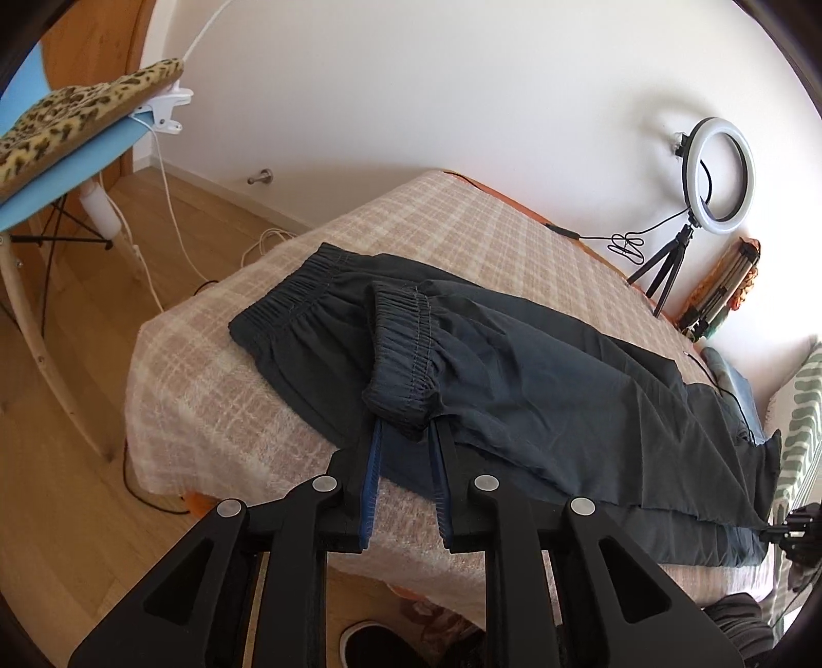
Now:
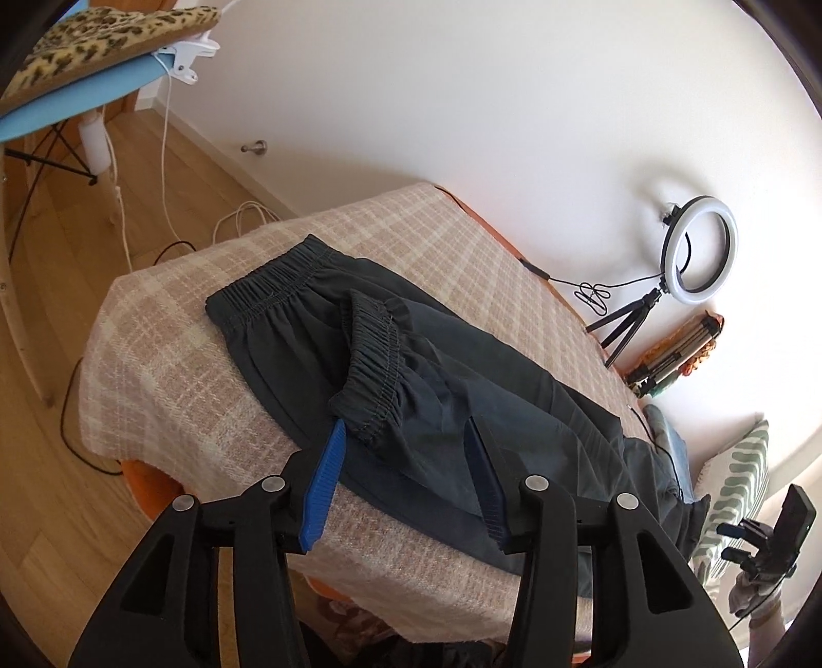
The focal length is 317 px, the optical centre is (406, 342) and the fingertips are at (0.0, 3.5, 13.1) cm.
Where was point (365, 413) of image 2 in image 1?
[400, 392]
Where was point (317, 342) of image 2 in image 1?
[345, 344]
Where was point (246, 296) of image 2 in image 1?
[267, 314]
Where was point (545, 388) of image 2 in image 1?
[590, 345]
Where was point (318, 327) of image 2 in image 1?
[343, 329]
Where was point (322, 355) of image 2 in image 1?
[352, 356]
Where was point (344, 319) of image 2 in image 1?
[369, 318]
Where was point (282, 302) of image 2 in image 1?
[304, 312]
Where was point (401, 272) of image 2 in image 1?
[424, 259]
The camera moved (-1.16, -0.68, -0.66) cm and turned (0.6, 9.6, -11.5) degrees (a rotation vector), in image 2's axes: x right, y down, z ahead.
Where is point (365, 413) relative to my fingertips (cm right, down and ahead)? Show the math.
Match in image 1: (400, 392)
Lens distortion: small
Without the rotation = (400, 392) rotated by (-0.6, -9.6, 11.5) degrees = (336, 389)
Parallax in x = 336 - 365 = -29 px
Pixels from centre = 336 - 406 = -70 px
Depth = (focal length * move right - pixels from centre * move ahead) / parallax = (317 * (-1.16) - (-70) * (-0.66)) / (-29) = (-367.72 - 46.2) / (-29) = -413.92 / (-29) = 14.3 cm
Right of the camera = (x - centre x) * depth / focal length = (365 - 406) * 14.3 / 317 = -1.8 cm
Down from the camera = (y - centre y) * depth / focal length = (413 - 342) * 14.3 / 317 = 3.2 cm
Offset = (right, down, depth) - fingertips = (-1.8, 3.2, 14.3) - (0.0, 3.5, 13.1) = (-1.8, -0.3, 1.2) cm
Between the fingers? maybe
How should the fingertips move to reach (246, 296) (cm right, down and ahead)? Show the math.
Match in image 1: (267, 314)
Lens distortion: too large to triangulate
Estimated depth ≈ 15.7 cm
Right of the camera ≈ -8.8 cm
Down from the camera ≈ -2.5 cm
Offset = (right, down, depth) - fingertips = (-8.8, -2.5, 15.7) - (0.0, 3.5, 13.1) = (-8.8, -6.0, 2.6) cm
Between the fingers? no
